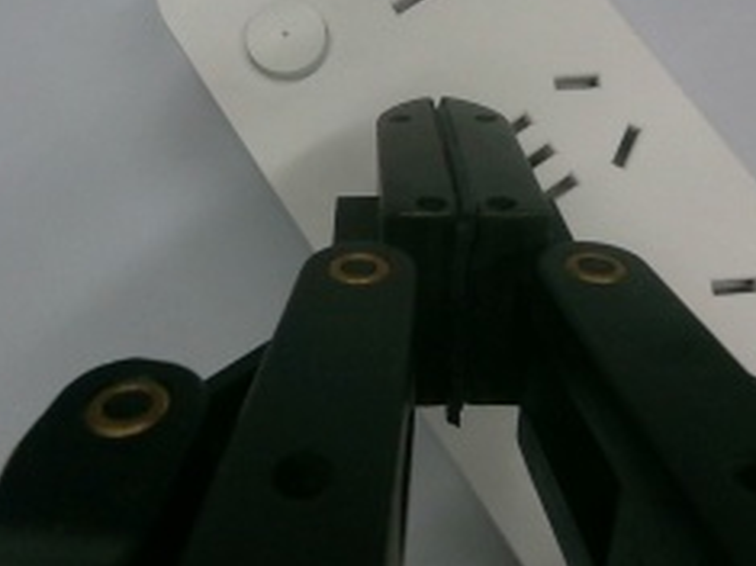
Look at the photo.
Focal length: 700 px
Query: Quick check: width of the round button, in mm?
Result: 14 mm
